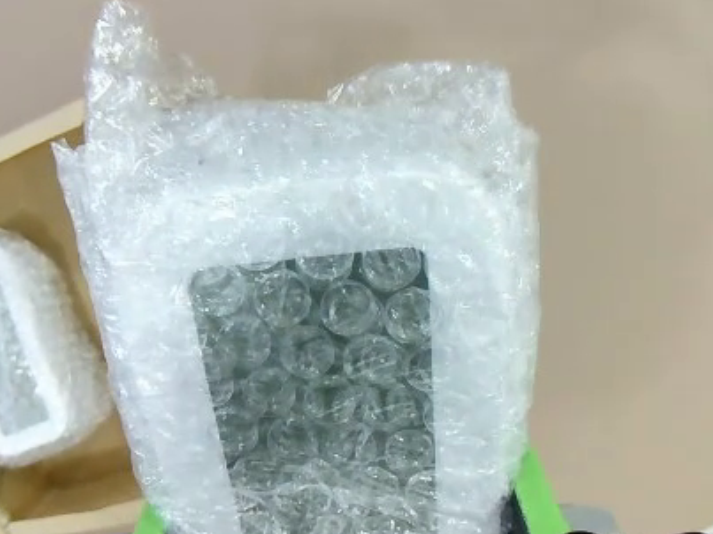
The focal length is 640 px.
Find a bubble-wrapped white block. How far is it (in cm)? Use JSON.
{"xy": [310, 273], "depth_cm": 10.3}
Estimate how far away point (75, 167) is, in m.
0.102
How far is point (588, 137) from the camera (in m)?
0.394
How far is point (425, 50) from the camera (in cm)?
38.6
